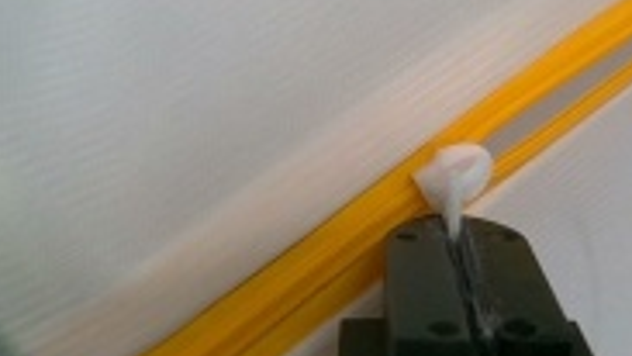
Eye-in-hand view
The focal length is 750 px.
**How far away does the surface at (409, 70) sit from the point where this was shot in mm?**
130 mm

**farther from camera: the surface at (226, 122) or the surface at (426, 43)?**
the surface at (426, 43)

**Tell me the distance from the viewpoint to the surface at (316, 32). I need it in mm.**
120 mm

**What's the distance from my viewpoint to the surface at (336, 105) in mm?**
120 mm

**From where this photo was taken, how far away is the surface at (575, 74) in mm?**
157 mm

